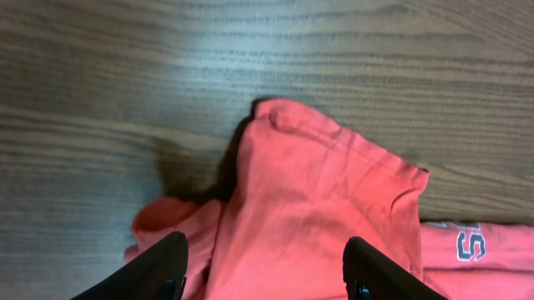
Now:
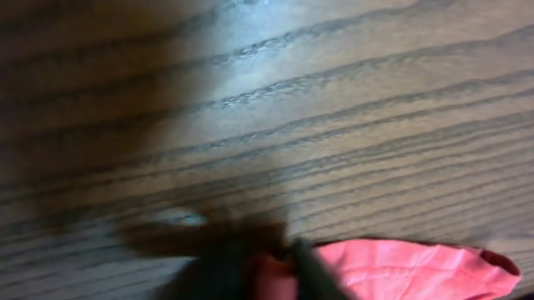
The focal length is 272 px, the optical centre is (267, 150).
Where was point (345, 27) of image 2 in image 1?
[344, 15]
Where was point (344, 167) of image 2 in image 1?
[337, 83]
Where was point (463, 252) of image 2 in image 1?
[400, 158]
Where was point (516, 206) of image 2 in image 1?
[433, 141]
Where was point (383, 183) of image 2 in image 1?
[356, 99]
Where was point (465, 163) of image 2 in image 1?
[401, 101]
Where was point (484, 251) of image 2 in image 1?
[413, 165]
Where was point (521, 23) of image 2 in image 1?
[426, 30]
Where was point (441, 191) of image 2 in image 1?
[387, 115]
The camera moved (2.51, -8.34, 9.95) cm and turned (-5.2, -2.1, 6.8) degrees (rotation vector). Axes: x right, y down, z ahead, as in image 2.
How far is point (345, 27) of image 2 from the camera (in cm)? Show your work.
Match in image 1: (344, 15)
Lens distortion: small
Corrected for the turn = (344, 15) rotated by (5.2, 2.1, -6.8) degrees = (340, -28)
Disparity in y = -28 - 27 = -55 px
Pixels from centre = -28 - 150 = -178 px
Depth = (focal length * move down - pixels from centre * move ahead) / disparity = (272 * (-8.34) - (-178) * 9.95) / (-55) = (-2268.48 - (-1771.1)) / (-55) = -497.38 / (-55) = 9.0 cm
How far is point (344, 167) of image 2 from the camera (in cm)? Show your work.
Match in image 1: (337, 83)
Lens distortion: small
Corrected for the turn = (337, 83) rotated by (5.2, 2.1, -6.8) degrees = (340, 47)
Disparity in y = 47 - 167 = -120 px
Pixels from centre = 47 - 150 = -103 px
Depth = (focal length * move down - pixels from centre * move ahead) / disparity = (272 * (-8.34) - (-103) * 9.95) / (-120) = (-2268.48 - (-1024.85)) / (-120) = -1243.63 / (-120) = 10.4 cm
